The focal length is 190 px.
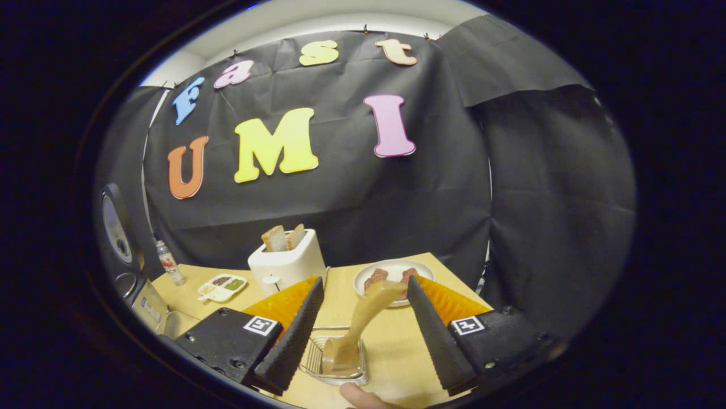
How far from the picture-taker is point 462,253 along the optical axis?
2.397ft

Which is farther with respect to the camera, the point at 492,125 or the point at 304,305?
the point at 492,125

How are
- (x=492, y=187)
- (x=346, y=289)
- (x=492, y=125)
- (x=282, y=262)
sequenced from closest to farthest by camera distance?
(x=282, y=262), (x=346, y=289), (x=492, y=125), (x=492, y=187)

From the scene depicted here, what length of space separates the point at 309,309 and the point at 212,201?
0.751 metres

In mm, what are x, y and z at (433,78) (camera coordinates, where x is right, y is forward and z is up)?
(326, 583, 675)

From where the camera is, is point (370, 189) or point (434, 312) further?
point (370, 189)

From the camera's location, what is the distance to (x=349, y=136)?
612mm

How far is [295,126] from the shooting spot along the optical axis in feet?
1.952

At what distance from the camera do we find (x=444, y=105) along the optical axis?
61.1 cm

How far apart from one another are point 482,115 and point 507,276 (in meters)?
0.820

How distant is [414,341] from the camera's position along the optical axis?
218 mm

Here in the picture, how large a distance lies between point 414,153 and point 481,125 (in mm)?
373

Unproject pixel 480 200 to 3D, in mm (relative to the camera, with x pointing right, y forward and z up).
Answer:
(520, 678, 35)

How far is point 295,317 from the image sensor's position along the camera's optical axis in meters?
0.080

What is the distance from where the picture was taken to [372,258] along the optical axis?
69.8cm

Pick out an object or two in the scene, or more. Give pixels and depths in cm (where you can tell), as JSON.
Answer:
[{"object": "wire holder", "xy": [339, 357]}, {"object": "spoon", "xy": [363, 324], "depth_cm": 15.0}, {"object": "plate", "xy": [393, 268], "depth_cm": 48.4}]

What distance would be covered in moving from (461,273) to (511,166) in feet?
1.990

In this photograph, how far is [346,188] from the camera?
2.098 ft
